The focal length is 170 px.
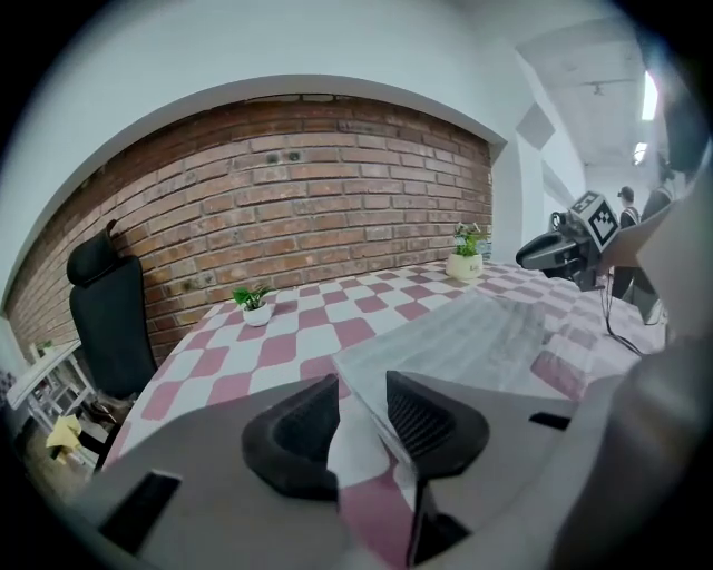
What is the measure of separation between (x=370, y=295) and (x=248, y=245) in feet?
1.41

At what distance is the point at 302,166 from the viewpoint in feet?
1.55

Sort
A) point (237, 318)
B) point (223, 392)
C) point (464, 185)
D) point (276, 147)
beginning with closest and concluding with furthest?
1. point (223, 392)
2. point (237, 318)
3. point (276, 147)
4. point (464, 185)

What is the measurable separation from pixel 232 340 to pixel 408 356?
1.119 ft

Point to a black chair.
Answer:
[106, 324]

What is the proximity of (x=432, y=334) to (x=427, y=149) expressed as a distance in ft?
2.56

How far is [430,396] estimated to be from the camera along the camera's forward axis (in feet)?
0.23

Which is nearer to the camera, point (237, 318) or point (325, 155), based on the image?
point (237, 318)

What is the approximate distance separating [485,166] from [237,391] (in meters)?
1.35

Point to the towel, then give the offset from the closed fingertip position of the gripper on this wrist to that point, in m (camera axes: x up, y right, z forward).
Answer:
[445, 340], offset (-0.031, 0.129, 0.138)

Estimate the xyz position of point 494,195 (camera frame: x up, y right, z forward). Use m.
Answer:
(0.562, 0.812, 0.780)

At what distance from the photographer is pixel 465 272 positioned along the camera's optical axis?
488 mm

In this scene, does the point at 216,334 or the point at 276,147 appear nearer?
the point at 216,334

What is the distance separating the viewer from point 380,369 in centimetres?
20.6

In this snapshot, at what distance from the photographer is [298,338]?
0.29 m

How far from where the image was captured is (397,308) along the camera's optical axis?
0.36 meters

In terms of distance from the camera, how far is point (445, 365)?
0.20m

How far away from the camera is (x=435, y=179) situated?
2.106ft

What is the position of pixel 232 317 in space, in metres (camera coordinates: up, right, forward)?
(-0.081, -0.343, 0.385)
